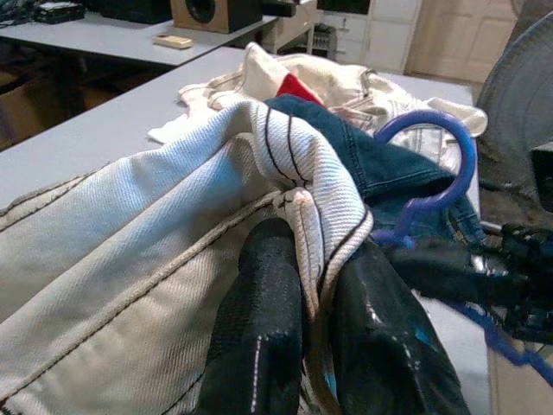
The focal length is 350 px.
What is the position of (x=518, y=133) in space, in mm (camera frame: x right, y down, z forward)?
(556, -174, 795)

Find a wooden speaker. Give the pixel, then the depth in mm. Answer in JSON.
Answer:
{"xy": [216, 13], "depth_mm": 1056}

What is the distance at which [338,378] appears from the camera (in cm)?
6.3

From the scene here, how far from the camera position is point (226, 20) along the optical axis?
3.481 feet

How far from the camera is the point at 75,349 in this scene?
0.315 feet

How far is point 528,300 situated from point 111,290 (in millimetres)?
199

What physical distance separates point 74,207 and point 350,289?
0.252 ft

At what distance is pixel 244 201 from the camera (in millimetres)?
101

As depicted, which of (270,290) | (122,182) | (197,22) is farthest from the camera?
(197,22)

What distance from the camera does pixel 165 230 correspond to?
97 millimetres

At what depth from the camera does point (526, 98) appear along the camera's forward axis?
0.757m

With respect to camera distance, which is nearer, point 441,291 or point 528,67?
point 441,291

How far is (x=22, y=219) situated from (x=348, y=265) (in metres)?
0.091

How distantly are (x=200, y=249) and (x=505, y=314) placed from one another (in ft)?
0.592

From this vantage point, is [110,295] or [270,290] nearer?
[270,290]

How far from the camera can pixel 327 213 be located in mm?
72

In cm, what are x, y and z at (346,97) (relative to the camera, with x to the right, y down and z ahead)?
(10.6, -17.1, 53.3)

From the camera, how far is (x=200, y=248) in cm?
9.7
